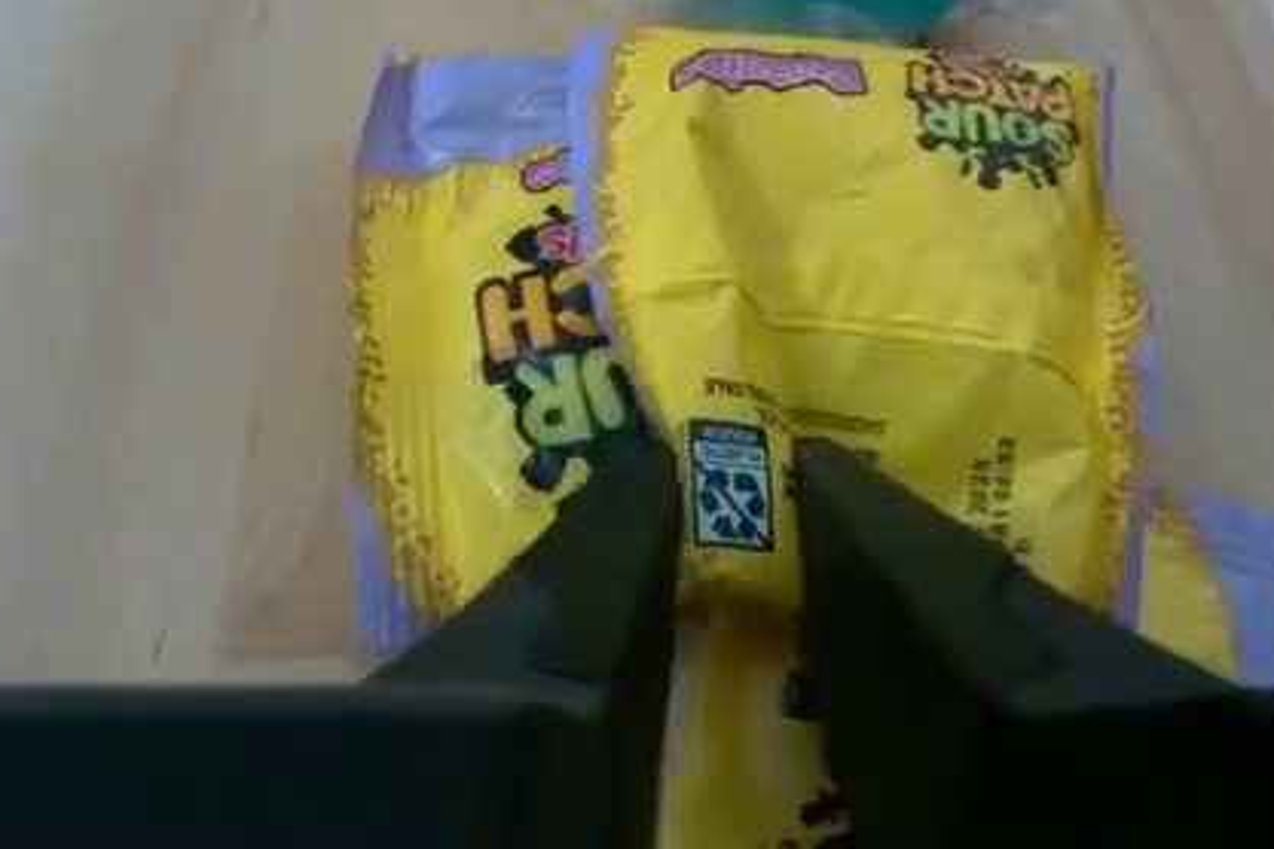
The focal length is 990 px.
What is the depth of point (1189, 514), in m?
0.120
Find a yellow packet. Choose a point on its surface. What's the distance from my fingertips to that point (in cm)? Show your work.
Where the fingertips would meet: at (735, 481), depth ≈ 11.0 cm
Yellow packet: at (869, 282), depth ≈ 10.8 cm
Ahead = object depth − fingertip depth = 10.8 − 11.0 = -0.2 cm
Right of the fingertips ≈ 1.4 cm
Down from the fingertips ≈ -2.2 cm
Straight-line distance = √(ahead² + right² + down²) = √((-0.2)² + 1.4² + (-2.2)²) = 2.6 cm
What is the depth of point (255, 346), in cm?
12.5
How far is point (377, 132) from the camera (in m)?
0.131
